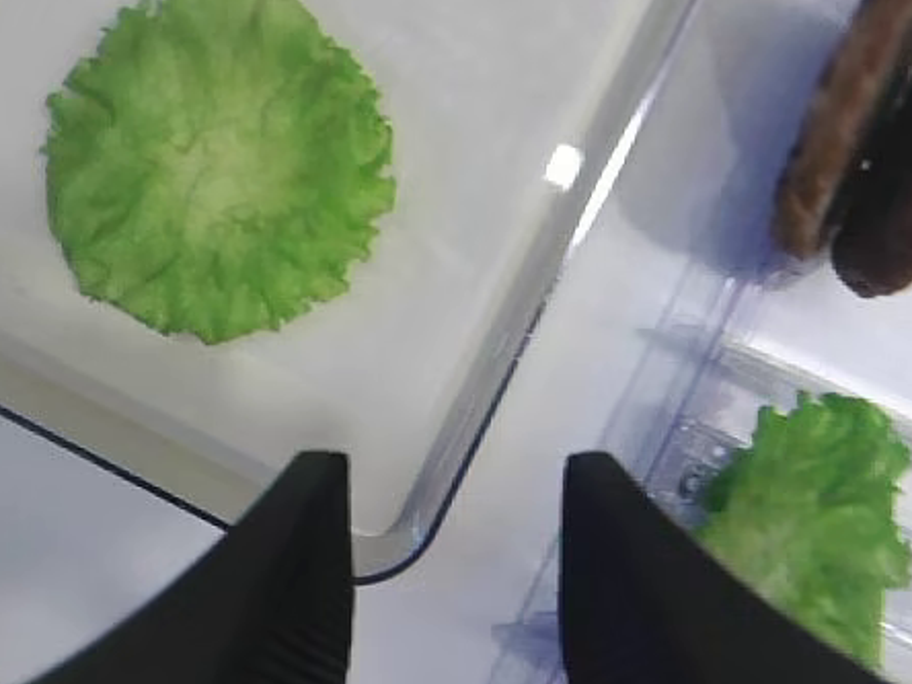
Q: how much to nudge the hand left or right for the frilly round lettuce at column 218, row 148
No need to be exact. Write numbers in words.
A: Left: three inches.
